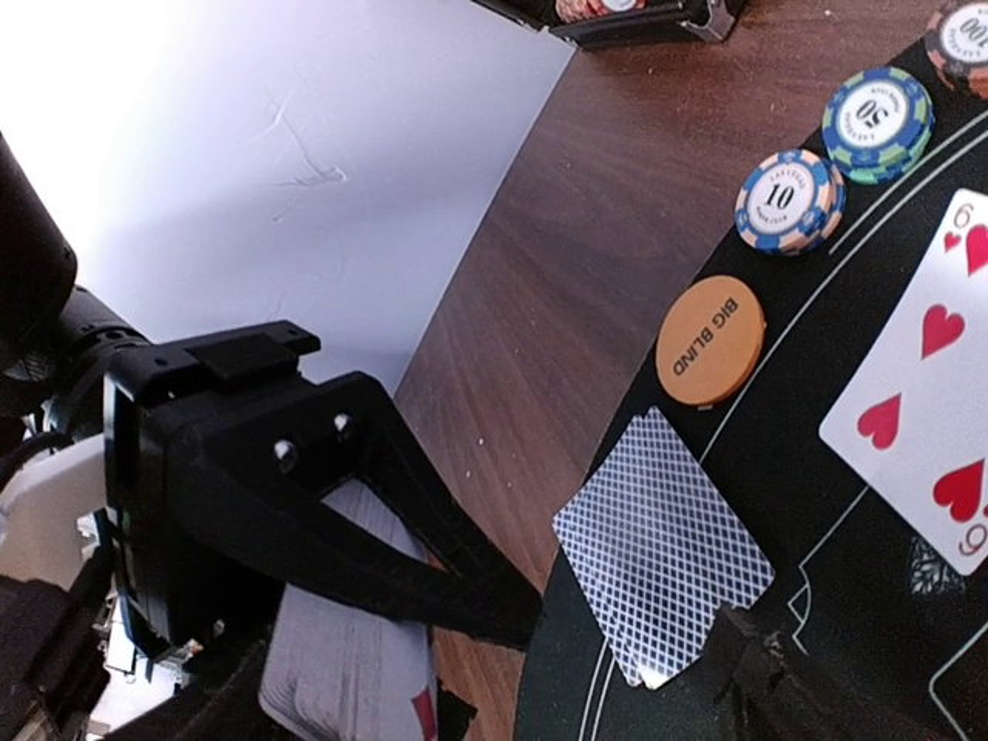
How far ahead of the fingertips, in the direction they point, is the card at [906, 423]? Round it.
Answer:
3 centimeters
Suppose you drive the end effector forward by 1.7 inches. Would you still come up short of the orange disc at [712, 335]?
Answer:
yes
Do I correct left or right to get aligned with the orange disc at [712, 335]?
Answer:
right
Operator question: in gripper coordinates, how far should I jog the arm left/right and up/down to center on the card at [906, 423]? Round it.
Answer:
10 centimeters right, 3 centimeters up
